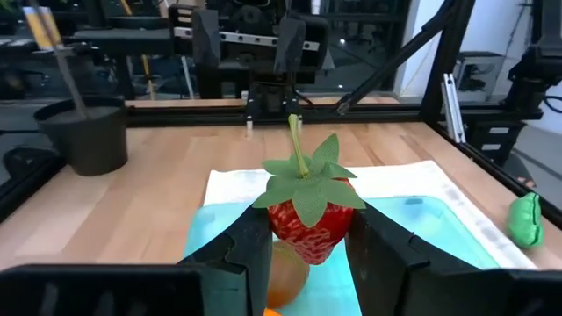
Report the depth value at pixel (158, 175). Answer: 45.4 cm
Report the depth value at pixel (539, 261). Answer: 31.5 cm
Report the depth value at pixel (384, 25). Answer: 327.5 cm
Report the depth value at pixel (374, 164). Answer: 49.4 cm
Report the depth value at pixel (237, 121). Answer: 63.0 cm
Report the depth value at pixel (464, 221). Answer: 36.4 cm
